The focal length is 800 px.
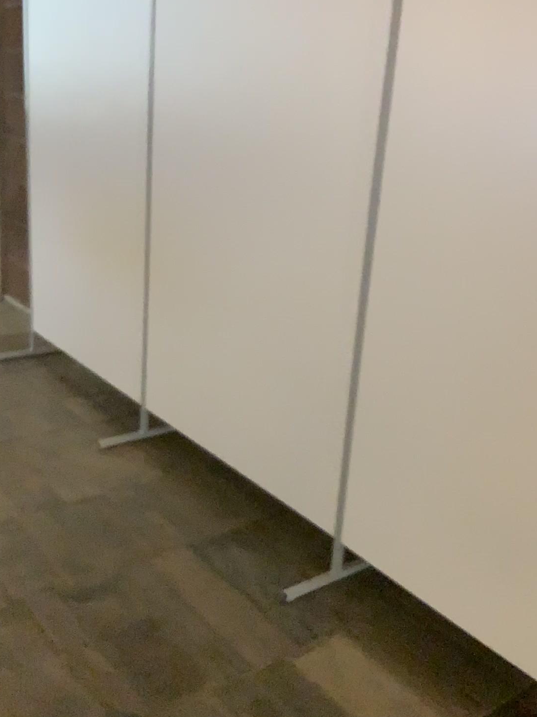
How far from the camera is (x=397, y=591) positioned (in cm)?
244

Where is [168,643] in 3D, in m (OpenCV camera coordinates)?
(-0.27, 0.78, 2.23)

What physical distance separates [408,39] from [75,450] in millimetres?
2097

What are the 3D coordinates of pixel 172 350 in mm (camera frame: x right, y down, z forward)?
(-383, -32, 3174)

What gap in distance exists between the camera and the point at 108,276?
11.5ft

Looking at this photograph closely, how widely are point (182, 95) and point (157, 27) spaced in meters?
0.30

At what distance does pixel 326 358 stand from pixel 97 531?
3.27 ft

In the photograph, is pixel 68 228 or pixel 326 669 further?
pixel 68 228

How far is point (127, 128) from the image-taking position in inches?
126

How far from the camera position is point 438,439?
2125mm

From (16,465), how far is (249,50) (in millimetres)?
1788

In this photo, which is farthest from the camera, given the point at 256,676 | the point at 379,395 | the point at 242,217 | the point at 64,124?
the point at 64,124

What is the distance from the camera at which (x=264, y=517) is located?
290cm

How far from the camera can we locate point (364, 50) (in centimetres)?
212

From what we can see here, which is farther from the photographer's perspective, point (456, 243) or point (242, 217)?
point (242, 217)

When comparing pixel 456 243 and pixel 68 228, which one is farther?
pixel 68 228

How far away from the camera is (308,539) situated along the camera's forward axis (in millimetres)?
2759

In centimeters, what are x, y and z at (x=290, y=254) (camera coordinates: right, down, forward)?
(7, -33, 250)

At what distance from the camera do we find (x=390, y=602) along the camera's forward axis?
244 cm

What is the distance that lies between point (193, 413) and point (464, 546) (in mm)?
1323

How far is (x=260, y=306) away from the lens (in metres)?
2.67

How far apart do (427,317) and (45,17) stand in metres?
2.56

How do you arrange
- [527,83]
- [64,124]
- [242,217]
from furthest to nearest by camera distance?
[64,124] → [242,217] → [527,83]
